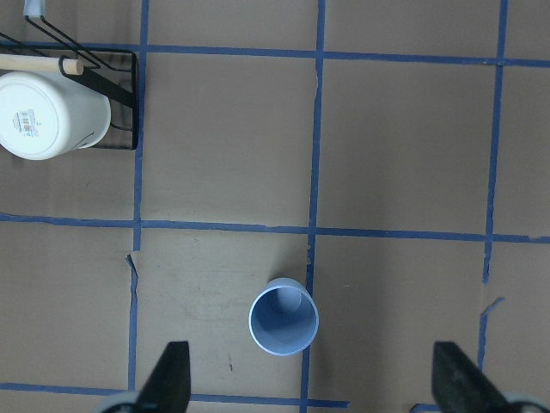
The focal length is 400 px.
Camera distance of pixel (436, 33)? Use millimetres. 536mm.
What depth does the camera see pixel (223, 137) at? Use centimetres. 54.4cm.
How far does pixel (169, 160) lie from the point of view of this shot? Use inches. 21.5in.
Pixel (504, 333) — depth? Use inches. 21.6in.
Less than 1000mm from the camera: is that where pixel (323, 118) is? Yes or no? Yes.
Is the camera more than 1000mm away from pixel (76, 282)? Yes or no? No.
